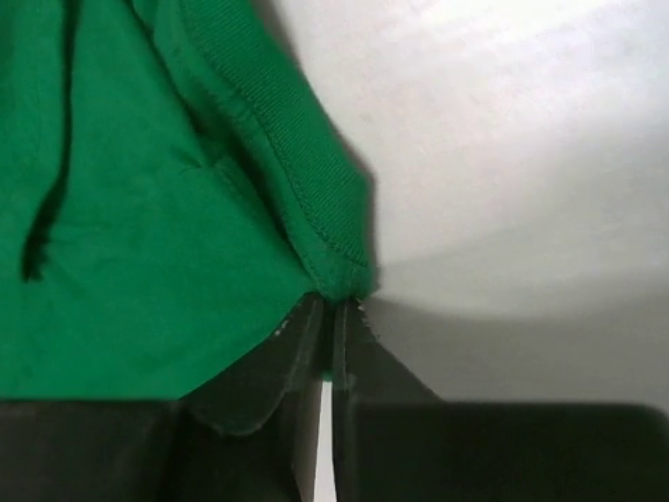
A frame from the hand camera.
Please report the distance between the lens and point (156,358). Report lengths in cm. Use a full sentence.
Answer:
In this image, the depth of point (156,358) is roughly 20 cm.
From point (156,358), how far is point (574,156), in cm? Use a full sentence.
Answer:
Between point (156,358) and point (574,156), the distance is 16 cm.
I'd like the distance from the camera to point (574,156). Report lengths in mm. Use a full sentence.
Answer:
Looking through the camera, point (574,156) is about 110 mm away.
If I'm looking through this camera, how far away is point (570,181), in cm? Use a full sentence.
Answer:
The estimated depth of point (570,181) from the camera is 11 cm.
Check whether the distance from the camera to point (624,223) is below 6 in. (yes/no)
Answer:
yes
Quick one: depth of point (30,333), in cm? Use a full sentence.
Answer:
The distance from the camera to point (30,333) is 25 cm.
